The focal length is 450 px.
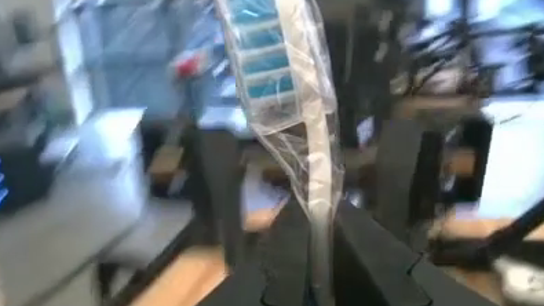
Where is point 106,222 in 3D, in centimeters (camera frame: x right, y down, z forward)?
(-114.4, 48.0, 312.5)

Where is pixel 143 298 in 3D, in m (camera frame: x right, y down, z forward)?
(-0.195, 0.222, 0.690)

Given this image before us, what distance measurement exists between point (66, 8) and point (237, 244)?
496.1 centimetres

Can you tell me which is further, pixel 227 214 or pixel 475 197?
pixel 475 197

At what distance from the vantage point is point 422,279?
0.067m

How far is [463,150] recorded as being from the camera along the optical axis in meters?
0.230

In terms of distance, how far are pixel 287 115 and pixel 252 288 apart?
5.4 centimetres

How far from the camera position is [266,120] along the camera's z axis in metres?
0.112

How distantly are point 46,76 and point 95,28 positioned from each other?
71.7cm

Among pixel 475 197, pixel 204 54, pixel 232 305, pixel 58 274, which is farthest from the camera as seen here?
pixel 204 54

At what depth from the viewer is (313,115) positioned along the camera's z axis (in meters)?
0.108

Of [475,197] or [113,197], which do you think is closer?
[475,197]

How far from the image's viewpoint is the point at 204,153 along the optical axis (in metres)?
0.219

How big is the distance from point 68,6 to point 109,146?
58.29 inches

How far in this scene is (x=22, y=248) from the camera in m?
2.856

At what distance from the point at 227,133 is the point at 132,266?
1.921 feet

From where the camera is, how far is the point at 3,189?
3550mm

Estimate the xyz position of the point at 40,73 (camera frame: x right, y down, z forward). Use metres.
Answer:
(-2.195, -0.754, 4.242)

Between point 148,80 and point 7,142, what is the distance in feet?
4.731

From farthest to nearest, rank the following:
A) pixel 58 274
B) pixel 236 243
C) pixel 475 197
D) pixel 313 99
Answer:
pixel 58 274, pixel 475 197, pixel 236 243, pixel 313 99

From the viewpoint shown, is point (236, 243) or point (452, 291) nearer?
point (452, 291)

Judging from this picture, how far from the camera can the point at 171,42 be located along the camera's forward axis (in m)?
4.554

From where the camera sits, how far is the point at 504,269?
0.597m
